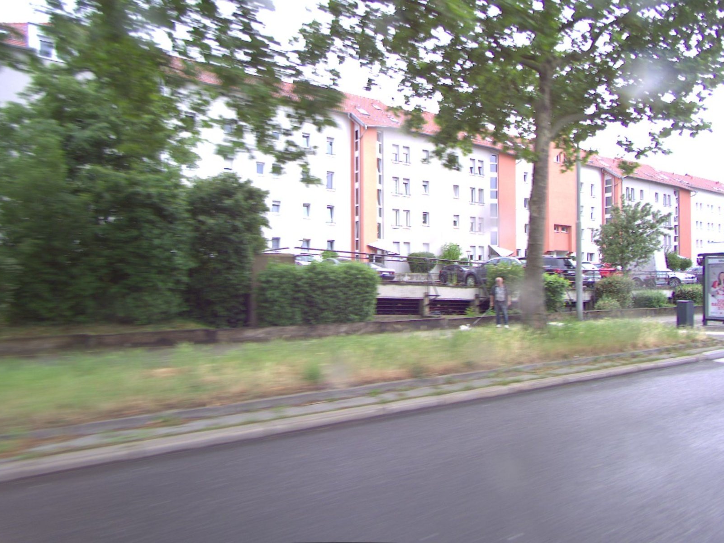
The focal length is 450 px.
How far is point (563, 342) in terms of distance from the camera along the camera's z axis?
25.4 ft

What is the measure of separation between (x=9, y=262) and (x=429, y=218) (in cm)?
3439

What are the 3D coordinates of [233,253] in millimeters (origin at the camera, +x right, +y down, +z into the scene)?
(-3476, -470, 11894)

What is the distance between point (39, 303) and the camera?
31.0 feet

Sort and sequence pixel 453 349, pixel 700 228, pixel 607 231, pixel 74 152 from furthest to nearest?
1. pixel 700 228
2. pixel 607 231
3. pixel 74 152
4. pixel 453 349

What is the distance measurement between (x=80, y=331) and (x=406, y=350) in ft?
23.4

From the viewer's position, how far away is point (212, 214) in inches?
468

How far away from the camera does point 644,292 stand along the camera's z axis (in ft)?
72.9

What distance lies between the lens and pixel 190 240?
11.5 m

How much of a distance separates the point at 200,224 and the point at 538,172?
28.1 feet

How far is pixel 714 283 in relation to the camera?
50.2ft

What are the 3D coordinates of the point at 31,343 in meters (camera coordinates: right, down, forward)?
(-6.63, 1.38, 8.71)

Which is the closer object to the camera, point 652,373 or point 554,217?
point 652,373

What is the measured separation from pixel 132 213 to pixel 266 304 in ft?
12.4

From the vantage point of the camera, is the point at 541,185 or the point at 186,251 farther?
the point at 186,251

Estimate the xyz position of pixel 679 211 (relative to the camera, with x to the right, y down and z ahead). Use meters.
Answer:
(44.08, -8.02, 63.63)

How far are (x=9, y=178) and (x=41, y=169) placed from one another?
0.87m

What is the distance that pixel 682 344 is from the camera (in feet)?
30.4

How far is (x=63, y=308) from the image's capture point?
383 inches

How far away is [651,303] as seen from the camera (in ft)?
70.9

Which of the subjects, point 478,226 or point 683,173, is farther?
point 683,173

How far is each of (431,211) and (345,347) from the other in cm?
3562

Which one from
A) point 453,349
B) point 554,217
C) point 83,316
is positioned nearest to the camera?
point 453,349
